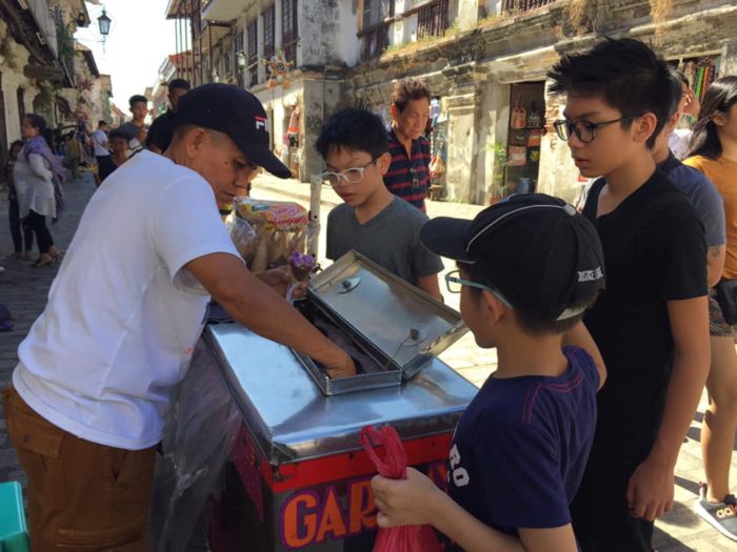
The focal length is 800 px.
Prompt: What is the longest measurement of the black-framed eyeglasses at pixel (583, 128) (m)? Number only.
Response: 0.16

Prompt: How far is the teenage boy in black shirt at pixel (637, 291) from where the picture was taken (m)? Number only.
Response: 1.48

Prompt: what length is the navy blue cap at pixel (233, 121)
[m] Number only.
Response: 0.24

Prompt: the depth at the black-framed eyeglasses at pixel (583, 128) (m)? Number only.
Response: 1.50

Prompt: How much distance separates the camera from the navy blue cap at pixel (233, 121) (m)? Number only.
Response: 1.47

